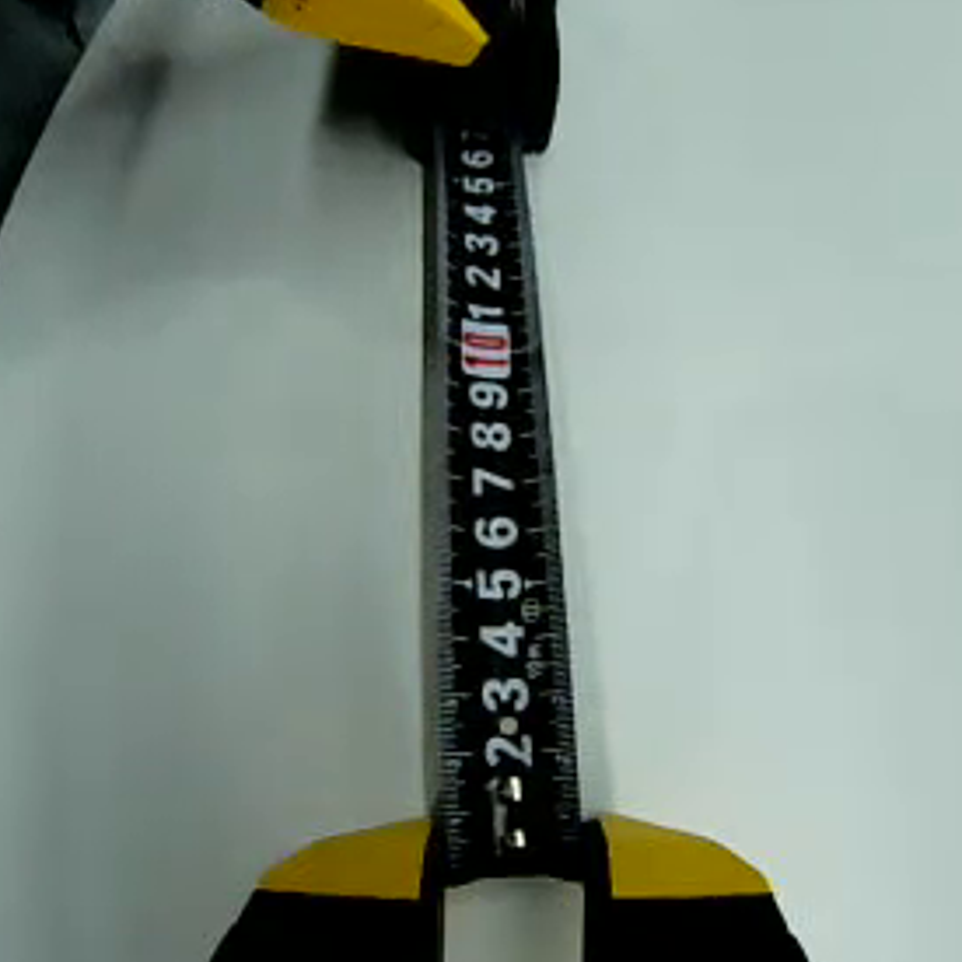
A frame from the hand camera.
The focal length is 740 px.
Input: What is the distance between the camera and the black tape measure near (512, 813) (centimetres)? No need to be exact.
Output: 11
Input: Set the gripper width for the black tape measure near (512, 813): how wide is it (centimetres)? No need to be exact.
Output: 2
